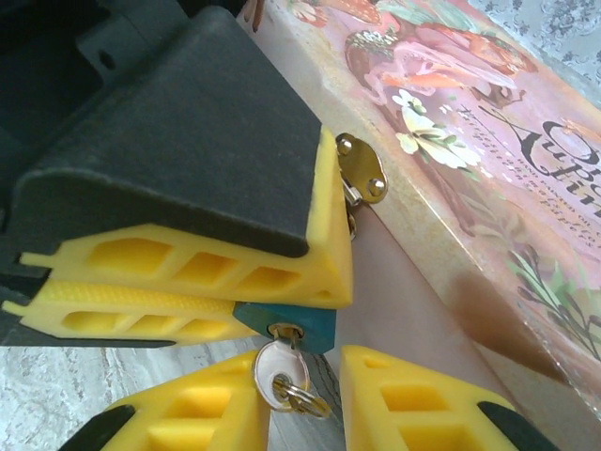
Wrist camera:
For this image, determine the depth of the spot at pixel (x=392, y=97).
About 4.7 in.
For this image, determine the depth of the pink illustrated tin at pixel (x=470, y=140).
About 4.8 in.
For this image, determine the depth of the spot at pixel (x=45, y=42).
About 2.1 in.
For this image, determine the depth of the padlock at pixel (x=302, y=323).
About 3.1 in.
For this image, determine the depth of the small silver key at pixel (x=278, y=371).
About 3.0 in.
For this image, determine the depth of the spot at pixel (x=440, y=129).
About 4.7 in.
